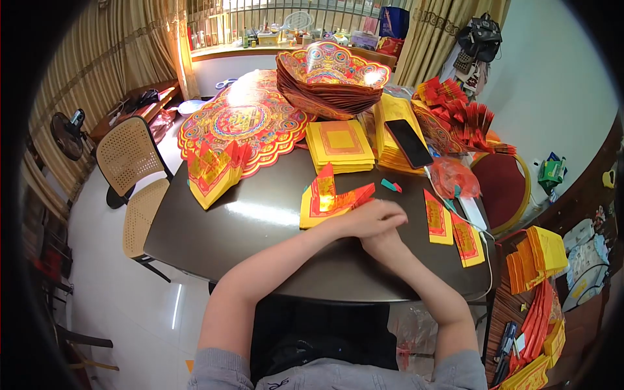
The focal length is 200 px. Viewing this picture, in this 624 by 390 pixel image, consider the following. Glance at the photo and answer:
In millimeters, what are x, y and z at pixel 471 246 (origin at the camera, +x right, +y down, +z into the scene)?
(402, 132, 437)

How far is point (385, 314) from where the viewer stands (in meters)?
0.588

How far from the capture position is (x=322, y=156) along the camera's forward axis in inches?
20.49

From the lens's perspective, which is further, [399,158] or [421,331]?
[421,331]

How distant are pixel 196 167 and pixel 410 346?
1294 mm

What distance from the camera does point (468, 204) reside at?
52.1 centimetres

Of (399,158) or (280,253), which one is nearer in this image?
(280,253)

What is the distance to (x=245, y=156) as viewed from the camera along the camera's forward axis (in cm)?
49.0

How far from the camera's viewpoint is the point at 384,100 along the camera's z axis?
2.145 ft

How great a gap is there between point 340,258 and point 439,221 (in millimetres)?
293

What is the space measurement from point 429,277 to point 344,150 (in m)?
0.385

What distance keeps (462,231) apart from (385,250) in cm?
29.6

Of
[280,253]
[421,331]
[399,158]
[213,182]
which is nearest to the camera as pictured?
[280,253]

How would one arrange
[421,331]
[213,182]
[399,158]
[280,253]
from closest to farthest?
[280,253]
[213,182]
[399,158]
[421,331]

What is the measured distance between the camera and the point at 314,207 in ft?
1.494

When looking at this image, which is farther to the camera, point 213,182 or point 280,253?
point 213,182

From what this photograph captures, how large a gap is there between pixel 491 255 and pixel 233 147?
784 mm

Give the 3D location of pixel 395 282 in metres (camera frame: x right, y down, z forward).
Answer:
(0.162, 0.195, 0.418)

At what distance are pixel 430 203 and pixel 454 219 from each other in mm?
89

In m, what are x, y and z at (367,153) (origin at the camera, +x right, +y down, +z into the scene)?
(0.117, -0.126, 0.548)

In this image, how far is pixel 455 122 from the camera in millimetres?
589

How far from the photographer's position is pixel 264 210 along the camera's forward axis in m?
2.386

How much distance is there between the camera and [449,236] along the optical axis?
0.459 metres
